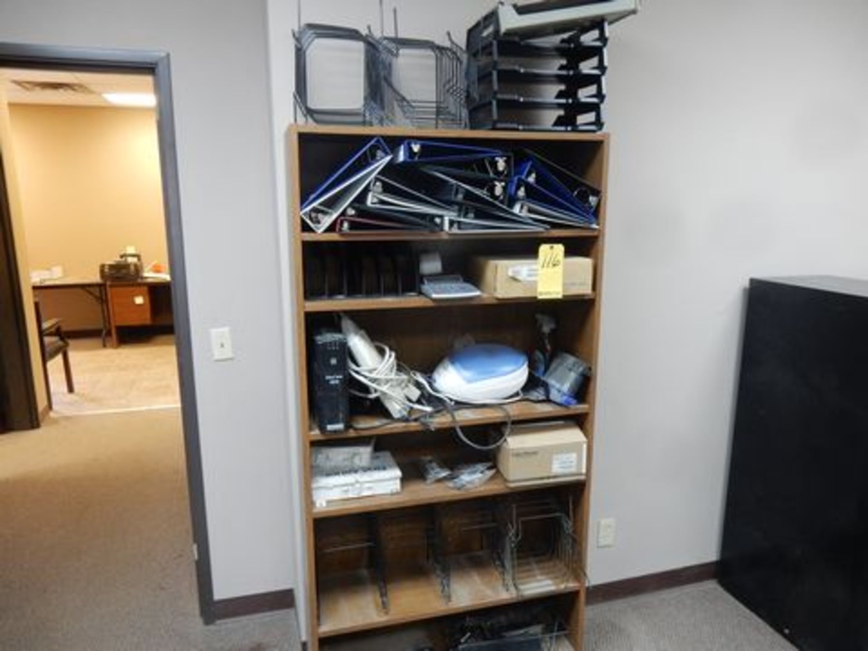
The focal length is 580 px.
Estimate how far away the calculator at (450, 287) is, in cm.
158.1
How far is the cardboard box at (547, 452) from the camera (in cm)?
172.9
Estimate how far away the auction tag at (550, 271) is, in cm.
158.7
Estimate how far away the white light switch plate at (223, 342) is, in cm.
199.3
